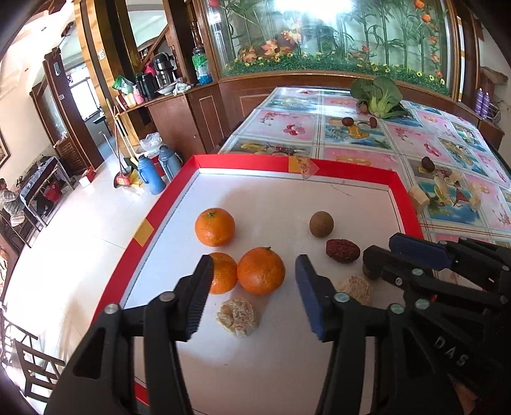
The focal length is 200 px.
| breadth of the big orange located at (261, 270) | 3.2 cm |
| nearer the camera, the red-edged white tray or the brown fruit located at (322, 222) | the red-edged white tray |
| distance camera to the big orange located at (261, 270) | 12.3 cm |
